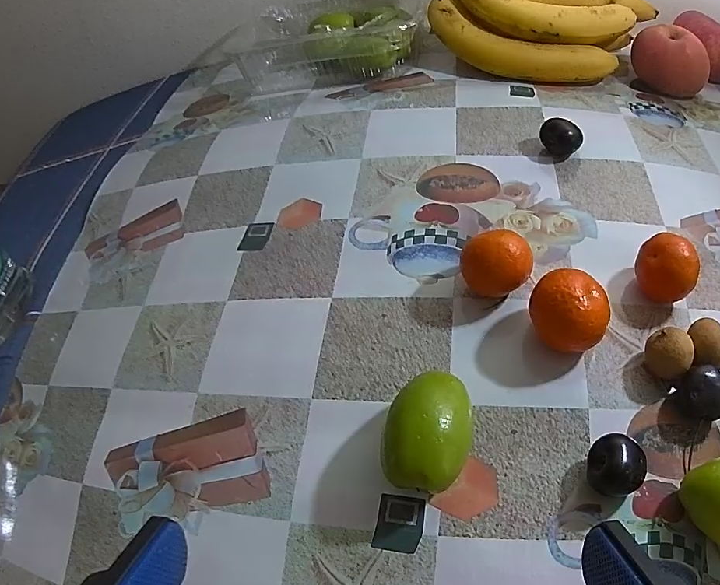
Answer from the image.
A string stretched from pixel 278,260 to pixel 79,529 would measure 202 millimetres.
Between pixel 486,482 and pixel 390,370, the distance is 73 millimetres.
Depth comparison of pixel 201,291 and pixel 79,529: the farther is pixel 201,291.
Between pixel 189,399 and pixel 395,525, the one lying at greater depth is pixel 189,399.
In camera coordinates, pixel 486,482 has a depth of 190 millimetres.
Along the camera's viewing axis, pixel 278,260 is 296 millimetres out.
In this image, the depth of pixel 390,370 is roughly 233 millimetres.
